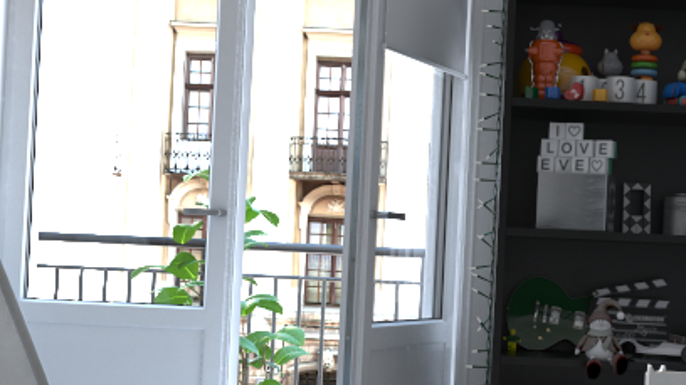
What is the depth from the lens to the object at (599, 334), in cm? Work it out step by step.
Opposite edges: (603, 299), (619, 374)
Actual size parallel to the image plane ≈ 17.9 cm
Apparent size = √((619 − 603)² + (374 − 299)²) = 77 px
Focal length ≈ 1490 px
Distance from the camera = focal length × actual size ÷ apparent size = 1490 × 17.9 ÷ 77 = 346.4 cm
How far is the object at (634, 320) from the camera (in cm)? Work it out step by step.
Opposite edges: (591, 315), (667, 315)
Actual size parallel to the image plane ≈ 19.3 cm
Apparent size = 667 − 591 = 76 px
Distance from the camera = focal length × actual size ÷ apparent size = 1490 × 19.3 ÷ 76 = 378.4 cm
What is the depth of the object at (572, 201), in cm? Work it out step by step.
Opposite edges: (536, 201), (608, 201)
Actual size parallel to the image plane ≈ 17.3 cm
Apparent size = 608 − 536 = 72 px
Distance from the camera = focal length × actual size ÷ apparent size = 1490 × 17.3 ÷ 72 = 358.0 cm
